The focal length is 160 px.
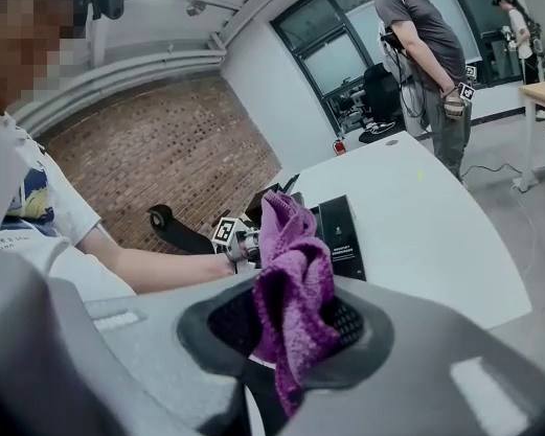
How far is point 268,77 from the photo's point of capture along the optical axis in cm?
179.0

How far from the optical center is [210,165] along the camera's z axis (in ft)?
6.24

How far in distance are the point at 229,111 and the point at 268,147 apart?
0.91 metres

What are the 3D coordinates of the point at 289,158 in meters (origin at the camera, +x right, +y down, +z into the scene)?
(0.288, -1.053, 2.649)

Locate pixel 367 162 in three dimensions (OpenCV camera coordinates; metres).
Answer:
(0.382, -0.216, 0.541)

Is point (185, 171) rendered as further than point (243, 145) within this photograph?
No

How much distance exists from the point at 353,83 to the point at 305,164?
1486mm

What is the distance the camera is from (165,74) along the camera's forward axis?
4.461 feet

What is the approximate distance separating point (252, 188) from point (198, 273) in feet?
6.85

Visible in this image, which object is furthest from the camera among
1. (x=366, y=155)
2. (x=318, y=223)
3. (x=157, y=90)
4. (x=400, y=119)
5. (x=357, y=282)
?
(x=157, y=90)

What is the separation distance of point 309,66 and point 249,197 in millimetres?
2174

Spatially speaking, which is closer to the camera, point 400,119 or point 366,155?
point 366,155

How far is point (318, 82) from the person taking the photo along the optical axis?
69.22 inches

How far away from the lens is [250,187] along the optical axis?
7.628ft

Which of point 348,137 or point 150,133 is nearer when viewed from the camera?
point 150,133

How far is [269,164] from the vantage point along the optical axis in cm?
264.0

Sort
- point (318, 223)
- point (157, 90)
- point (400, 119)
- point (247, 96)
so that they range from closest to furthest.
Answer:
point (318, 223)
point (400, 119)
point (157, 90)
point (247, 96)

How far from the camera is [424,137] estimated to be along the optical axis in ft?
4.64

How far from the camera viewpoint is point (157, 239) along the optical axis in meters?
1.43

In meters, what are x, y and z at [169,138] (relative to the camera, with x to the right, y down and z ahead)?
(-1.213, -0.875, 1.542)

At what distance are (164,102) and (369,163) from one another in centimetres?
229.6

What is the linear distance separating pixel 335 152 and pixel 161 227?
7.350ft

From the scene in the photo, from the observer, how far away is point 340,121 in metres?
2.08
